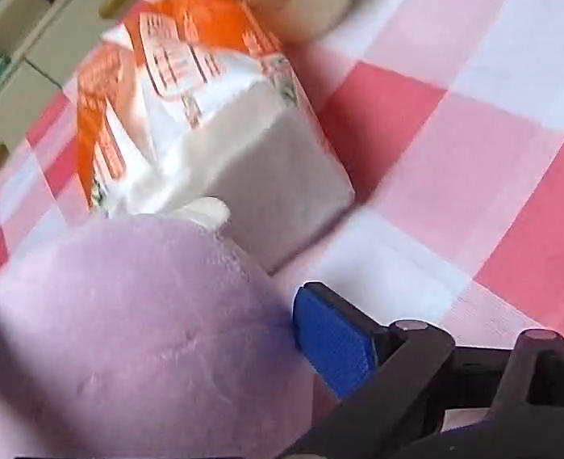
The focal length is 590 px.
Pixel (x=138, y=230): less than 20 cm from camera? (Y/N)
Y
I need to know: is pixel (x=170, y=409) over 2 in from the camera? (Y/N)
Y
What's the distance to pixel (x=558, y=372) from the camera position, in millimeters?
86 mm
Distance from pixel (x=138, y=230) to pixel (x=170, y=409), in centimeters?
4 cm
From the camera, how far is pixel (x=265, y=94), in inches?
9 in
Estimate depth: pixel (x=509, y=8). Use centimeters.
27 cm
